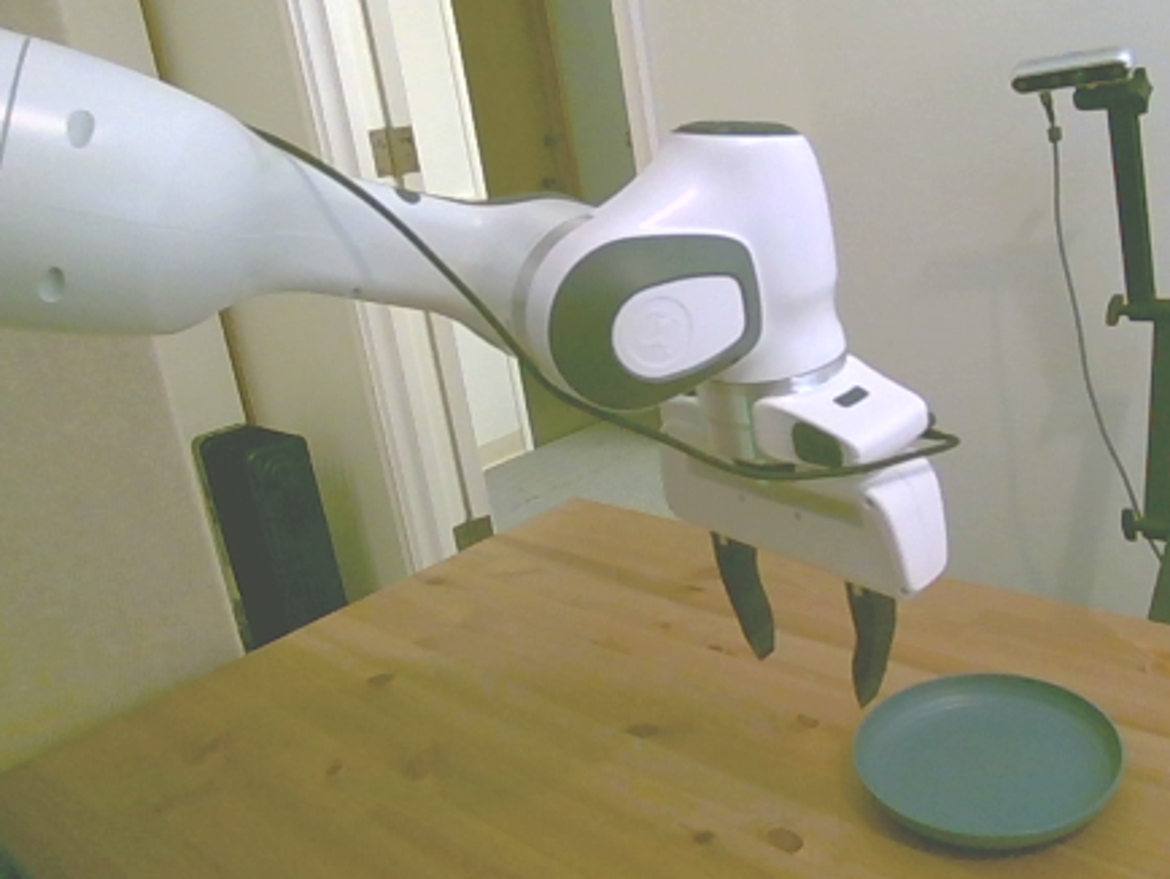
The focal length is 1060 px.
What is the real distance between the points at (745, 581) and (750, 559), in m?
0.014
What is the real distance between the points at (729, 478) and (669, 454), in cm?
5.0
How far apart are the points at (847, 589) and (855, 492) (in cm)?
8.5
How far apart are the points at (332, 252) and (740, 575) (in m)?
0.319
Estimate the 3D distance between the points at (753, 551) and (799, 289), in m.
0.208
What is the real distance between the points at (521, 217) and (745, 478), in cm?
20.0
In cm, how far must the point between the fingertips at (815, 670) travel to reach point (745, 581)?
7.3
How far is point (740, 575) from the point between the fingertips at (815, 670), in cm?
7.8
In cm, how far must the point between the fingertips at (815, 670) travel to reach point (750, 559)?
8.3
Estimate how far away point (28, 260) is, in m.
0.363
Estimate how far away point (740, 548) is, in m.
0.670
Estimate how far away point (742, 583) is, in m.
0.681
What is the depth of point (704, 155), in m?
0.521
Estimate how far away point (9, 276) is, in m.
0.364
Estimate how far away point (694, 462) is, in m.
0.662
